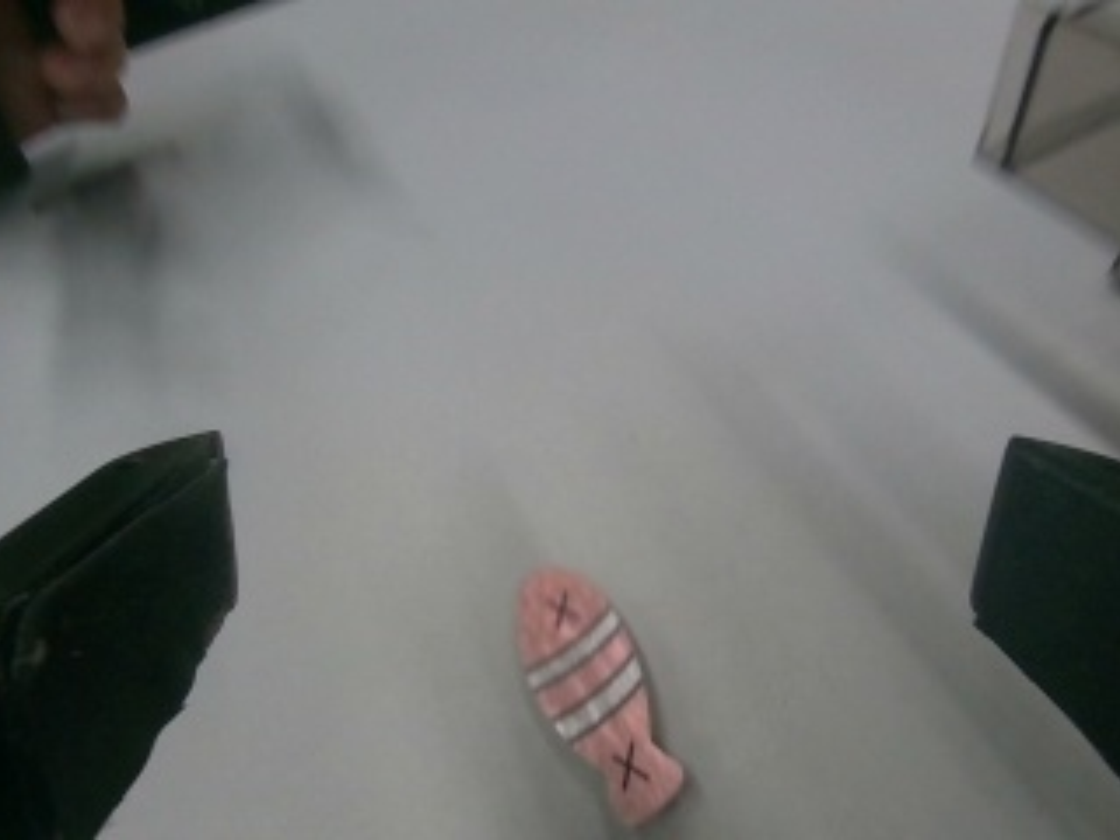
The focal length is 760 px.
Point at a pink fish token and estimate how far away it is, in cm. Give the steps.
Pixel: (579, 656)
Edges: (552, 716), (643, 670)
Size in the image = √((643 − 552)² + (716 − 670)²) = 102 px
True size ≈ 2.1 cm
Distance from the camera = focal length × true size / size in the image = 760 × 2.1 / 102 = 15.6 cm
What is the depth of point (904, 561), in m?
0.166
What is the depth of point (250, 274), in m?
0.277
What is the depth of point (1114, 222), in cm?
11.9
